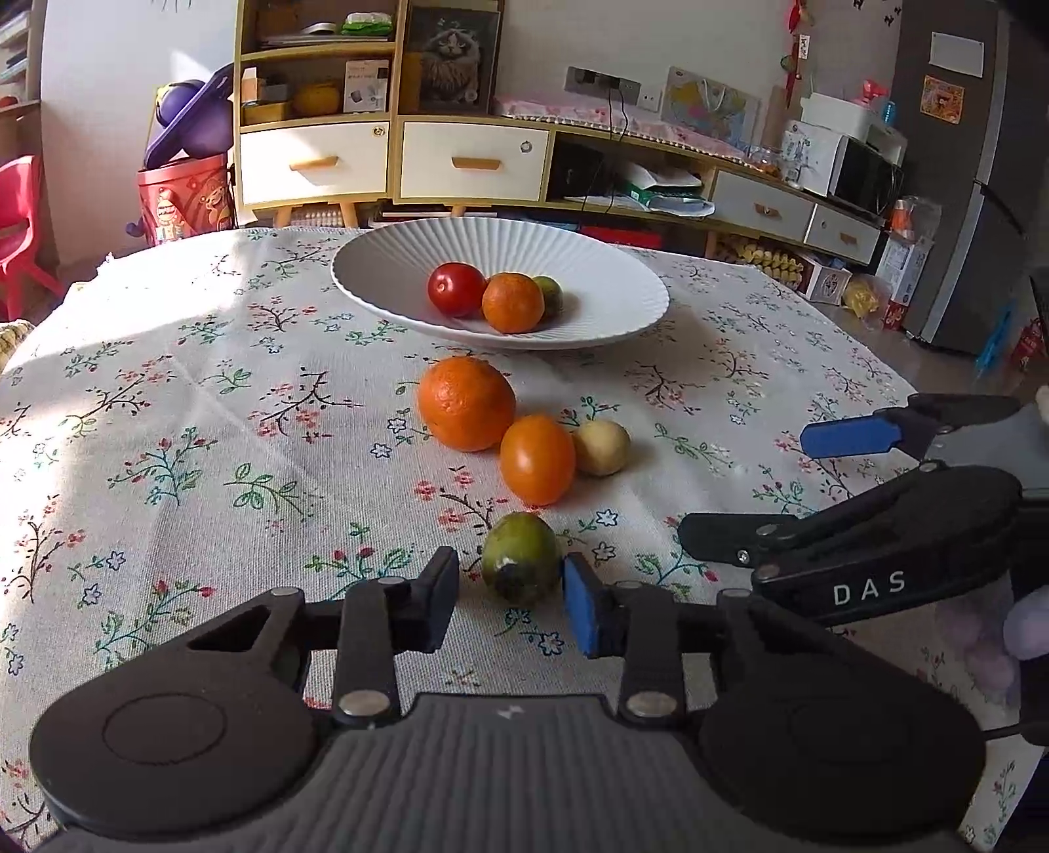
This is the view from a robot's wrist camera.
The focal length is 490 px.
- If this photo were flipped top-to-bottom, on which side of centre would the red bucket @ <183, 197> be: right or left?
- left
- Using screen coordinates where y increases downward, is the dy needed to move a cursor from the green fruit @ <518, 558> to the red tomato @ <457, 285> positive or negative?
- negative
